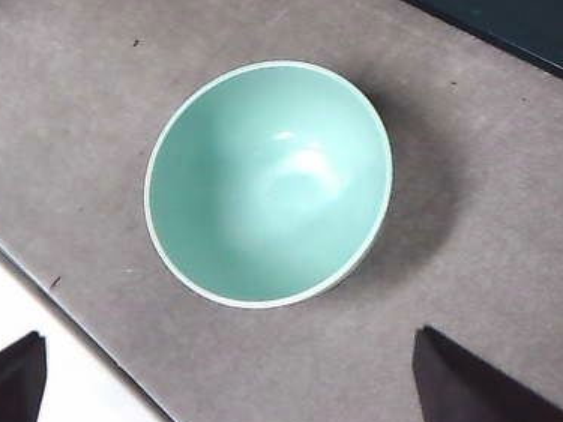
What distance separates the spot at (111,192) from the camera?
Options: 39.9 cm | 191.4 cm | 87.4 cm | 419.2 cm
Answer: 39.9 cm
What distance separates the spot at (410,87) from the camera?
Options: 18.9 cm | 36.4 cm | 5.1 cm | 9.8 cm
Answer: 36.4 cm
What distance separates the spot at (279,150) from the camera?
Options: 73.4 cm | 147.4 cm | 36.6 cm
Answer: 36.6 cm
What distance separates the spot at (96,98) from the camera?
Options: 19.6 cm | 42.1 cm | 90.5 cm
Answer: 42.1 cm
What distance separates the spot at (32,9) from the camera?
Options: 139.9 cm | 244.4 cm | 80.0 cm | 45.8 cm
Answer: 45.8 cm
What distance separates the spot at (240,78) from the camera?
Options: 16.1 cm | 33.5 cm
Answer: 33.5 cm
